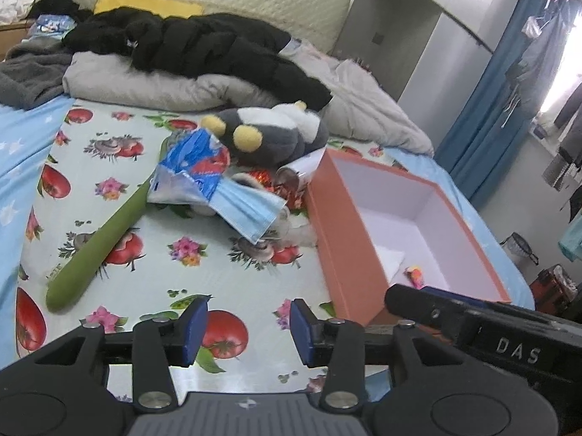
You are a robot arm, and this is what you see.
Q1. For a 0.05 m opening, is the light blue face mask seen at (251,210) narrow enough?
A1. No

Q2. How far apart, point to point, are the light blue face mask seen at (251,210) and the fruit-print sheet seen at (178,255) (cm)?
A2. Roughly 13.0 cm

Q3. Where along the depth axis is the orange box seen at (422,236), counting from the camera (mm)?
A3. Roughly 670 mm

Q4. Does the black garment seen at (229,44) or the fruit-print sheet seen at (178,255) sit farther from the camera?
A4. The black garment

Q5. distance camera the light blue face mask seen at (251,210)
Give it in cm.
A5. Roughly 48.5 cm

